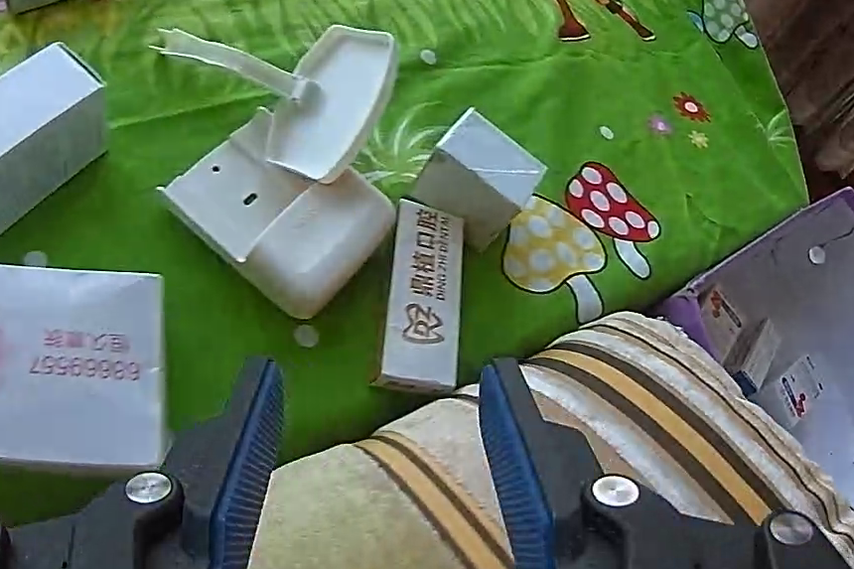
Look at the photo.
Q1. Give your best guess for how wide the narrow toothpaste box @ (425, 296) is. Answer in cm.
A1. About 3.0 centimeters across.

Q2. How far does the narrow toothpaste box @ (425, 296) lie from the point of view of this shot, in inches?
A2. Estimated at 9.5 inches.

